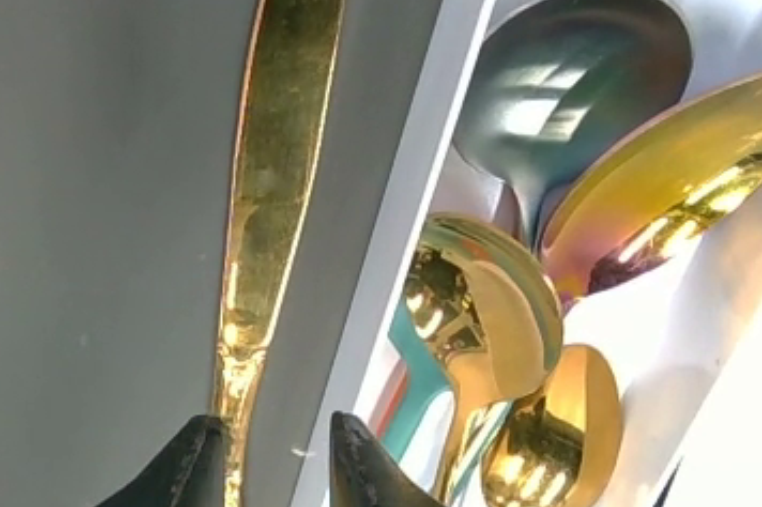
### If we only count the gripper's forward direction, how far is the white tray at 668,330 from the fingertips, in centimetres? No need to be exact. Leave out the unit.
6

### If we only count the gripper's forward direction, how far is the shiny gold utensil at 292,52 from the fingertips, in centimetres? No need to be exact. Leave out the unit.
9

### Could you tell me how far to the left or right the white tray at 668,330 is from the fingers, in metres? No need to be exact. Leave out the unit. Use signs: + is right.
0.10

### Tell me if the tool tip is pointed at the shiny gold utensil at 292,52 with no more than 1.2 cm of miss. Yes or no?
No

